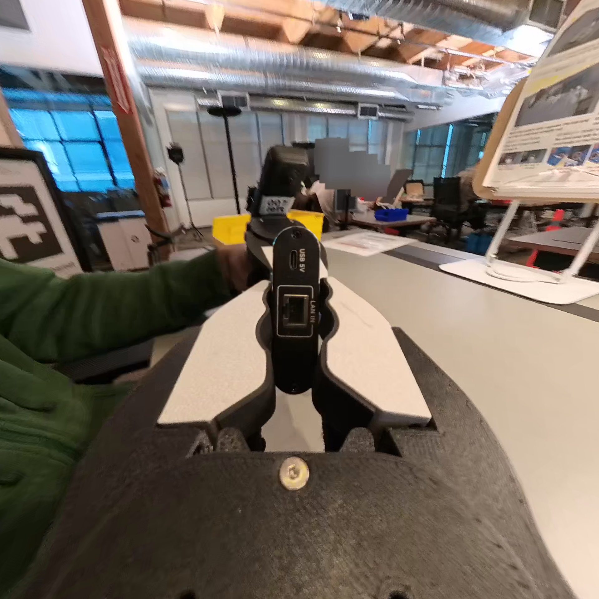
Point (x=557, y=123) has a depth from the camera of 0.45 m.
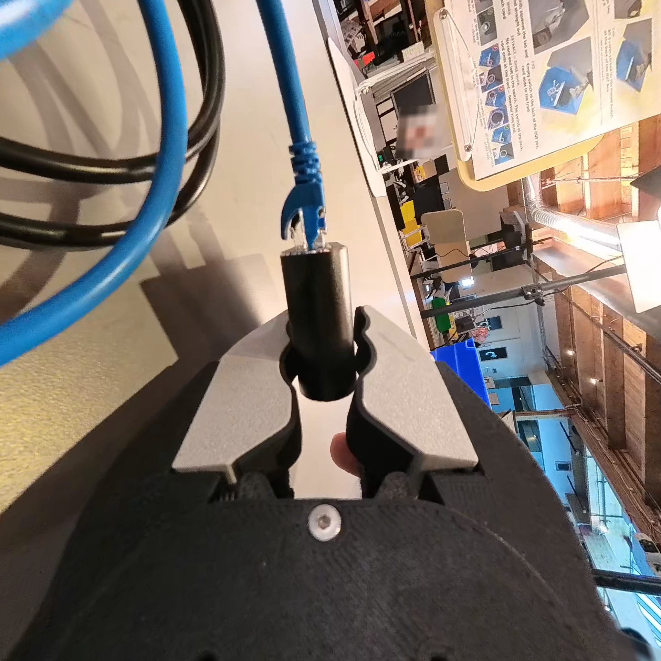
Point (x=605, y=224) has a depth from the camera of 3.52 m.
